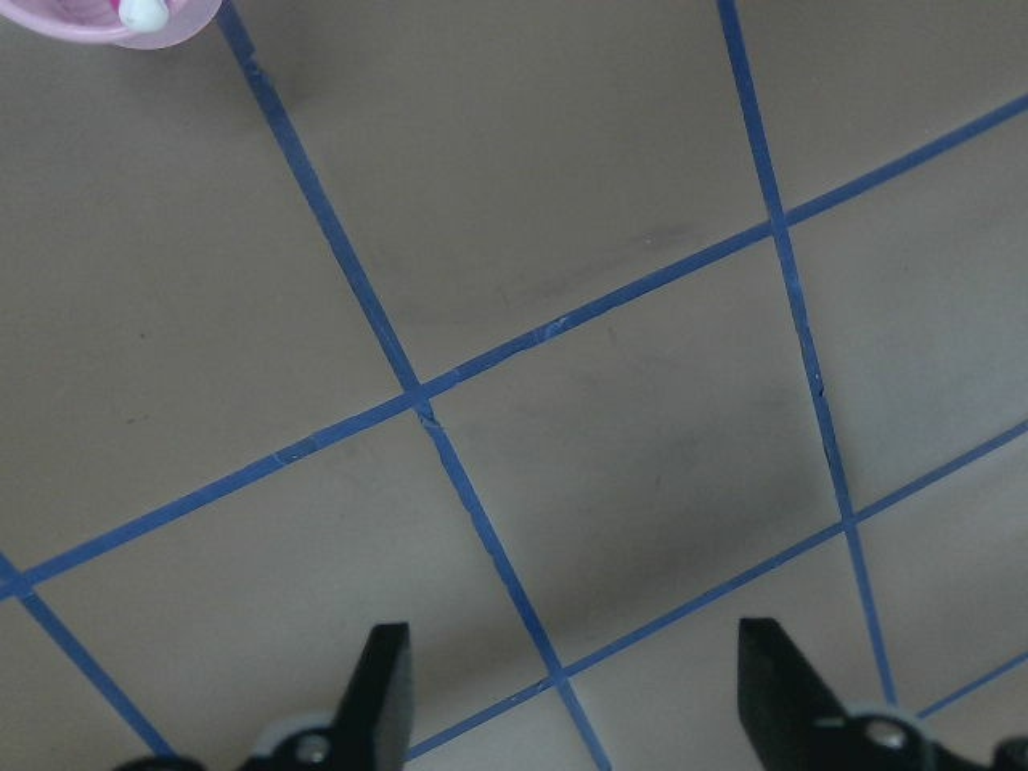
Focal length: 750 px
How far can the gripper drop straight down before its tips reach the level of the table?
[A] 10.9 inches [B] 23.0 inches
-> [A] 10.9 inches
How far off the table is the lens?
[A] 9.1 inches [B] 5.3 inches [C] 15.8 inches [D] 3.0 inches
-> [C] 15.8 inches
